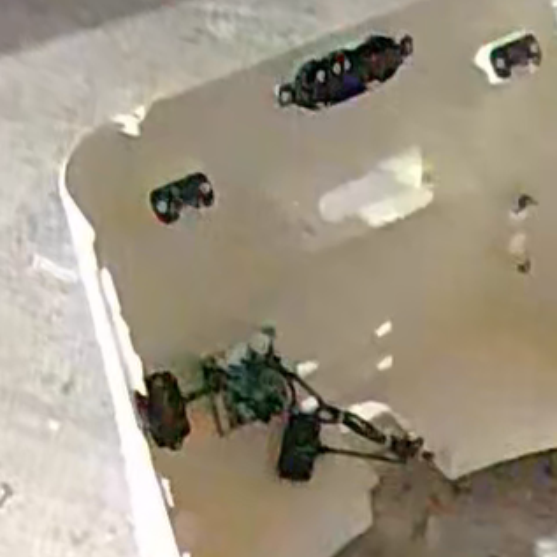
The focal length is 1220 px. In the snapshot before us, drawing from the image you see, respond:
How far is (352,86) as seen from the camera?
776 mm

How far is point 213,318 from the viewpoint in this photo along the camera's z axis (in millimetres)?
897

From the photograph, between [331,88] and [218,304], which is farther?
[218,304]

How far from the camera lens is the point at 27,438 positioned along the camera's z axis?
128.9cm

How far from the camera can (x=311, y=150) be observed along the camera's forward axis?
79.3 cm

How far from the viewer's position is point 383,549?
1.112 meters

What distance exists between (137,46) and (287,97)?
35.82 inches

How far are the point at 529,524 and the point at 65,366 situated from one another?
0.514 metres

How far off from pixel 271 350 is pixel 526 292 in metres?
0.236

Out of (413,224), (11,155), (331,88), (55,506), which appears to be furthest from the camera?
(11,155)

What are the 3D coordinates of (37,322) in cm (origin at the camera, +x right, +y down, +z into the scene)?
(-26.2, 4.8, 134.2)

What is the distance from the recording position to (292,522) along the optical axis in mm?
1018

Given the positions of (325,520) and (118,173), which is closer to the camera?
(118,173)

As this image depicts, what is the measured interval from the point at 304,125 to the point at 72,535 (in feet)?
1.899

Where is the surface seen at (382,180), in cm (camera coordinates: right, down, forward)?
(7.1, -6.8, 83.4)

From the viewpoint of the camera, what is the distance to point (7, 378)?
4.344ft

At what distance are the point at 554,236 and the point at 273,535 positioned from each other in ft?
1.125

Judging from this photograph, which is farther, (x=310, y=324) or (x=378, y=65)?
(x=310, y=324)

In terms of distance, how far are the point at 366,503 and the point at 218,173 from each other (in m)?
0.353

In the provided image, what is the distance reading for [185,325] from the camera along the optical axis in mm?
897

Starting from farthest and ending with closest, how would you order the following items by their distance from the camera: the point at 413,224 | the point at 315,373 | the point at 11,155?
the point at 11,155 > the point at 315,373 > the point at 413,224

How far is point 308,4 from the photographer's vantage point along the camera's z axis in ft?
5.743

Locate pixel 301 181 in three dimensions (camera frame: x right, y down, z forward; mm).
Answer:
(15, -64, 805)
